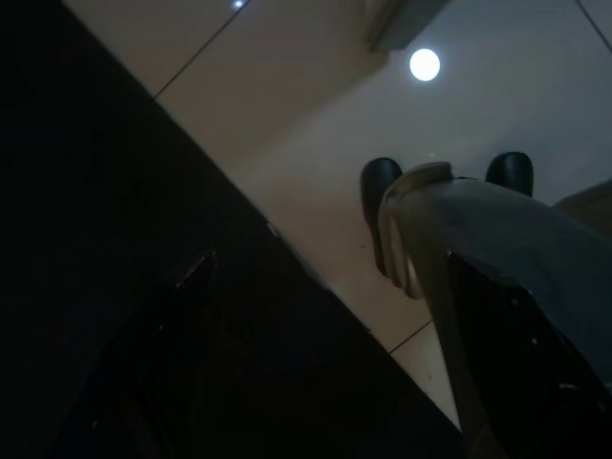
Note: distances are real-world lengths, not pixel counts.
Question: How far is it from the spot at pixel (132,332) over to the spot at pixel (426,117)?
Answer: Approx. 57.6cm.

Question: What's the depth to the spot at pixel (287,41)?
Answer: Approx. 55.4cm.

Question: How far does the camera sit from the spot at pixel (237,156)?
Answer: Approx. 58.5cm.

